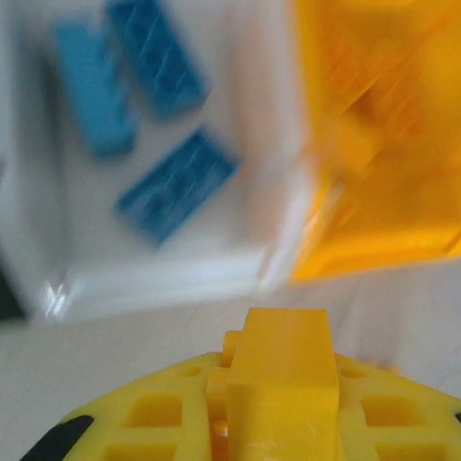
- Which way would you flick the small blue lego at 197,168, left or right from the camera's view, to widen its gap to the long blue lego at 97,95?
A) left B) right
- B)
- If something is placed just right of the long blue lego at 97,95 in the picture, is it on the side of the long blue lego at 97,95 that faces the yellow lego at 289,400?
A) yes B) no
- A)
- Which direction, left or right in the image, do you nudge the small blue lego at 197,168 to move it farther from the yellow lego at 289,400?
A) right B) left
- B)
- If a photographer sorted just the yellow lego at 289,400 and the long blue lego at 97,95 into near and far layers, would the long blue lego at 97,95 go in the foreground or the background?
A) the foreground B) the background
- B)
